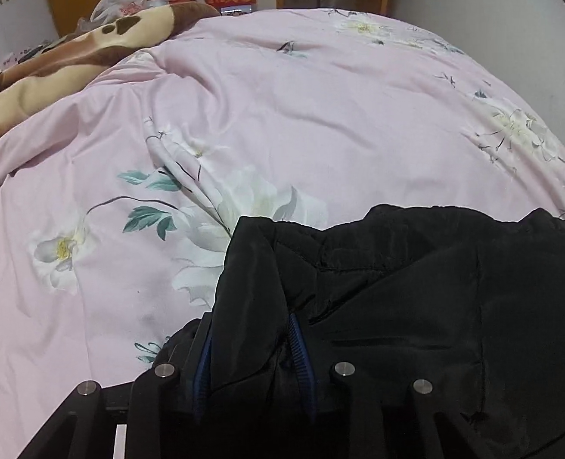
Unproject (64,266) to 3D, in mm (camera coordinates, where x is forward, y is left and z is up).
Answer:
(186, 204, -31)

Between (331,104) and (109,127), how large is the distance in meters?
0.307

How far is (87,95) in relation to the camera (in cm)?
30.4

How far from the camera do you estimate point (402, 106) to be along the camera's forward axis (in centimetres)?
31.2

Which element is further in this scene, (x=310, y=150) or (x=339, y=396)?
(x=310, y=150)

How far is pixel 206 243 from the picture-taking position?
0.208 metres

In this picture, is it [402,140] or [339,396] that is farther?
[402,140]

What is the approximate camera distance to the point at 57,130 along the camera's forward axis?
0.289 meters

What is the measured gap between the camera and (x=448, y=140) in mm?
276

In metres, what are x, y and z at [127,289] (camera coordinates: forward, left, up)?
(0.174, 0.117, -0.045)

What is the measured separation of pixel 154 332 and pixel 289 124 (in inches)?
9.94

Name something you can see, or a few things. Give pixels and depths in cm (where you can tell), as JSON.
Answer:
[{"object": "black padded jacket", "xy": [408, 294]}, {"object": "pink floral quilt", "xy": [258, 100], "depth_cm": 31.8}]

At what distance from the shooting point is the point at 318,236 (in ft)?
0.523

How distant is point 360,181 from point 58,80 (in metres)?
0.622

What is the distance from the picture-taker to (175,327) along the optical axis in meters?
0.168

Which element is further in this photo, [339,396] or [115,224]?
[115,224]

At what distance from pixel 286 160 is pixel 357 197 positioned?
0.079m

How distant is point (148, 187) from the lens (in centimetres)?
22.3
